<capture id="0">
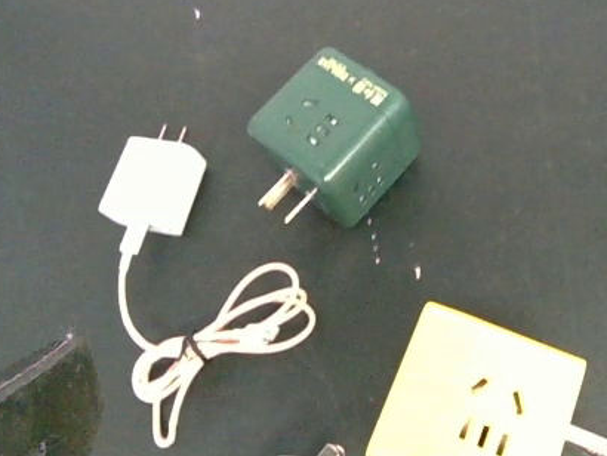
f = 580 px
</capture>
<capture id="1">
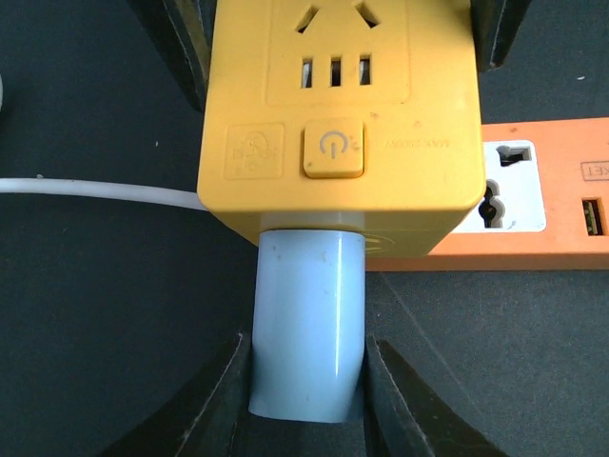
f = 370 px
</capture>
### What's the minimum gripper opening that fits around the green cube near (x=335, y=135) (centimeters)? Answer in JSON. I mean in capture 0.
{"estimate_cm": 7.1}

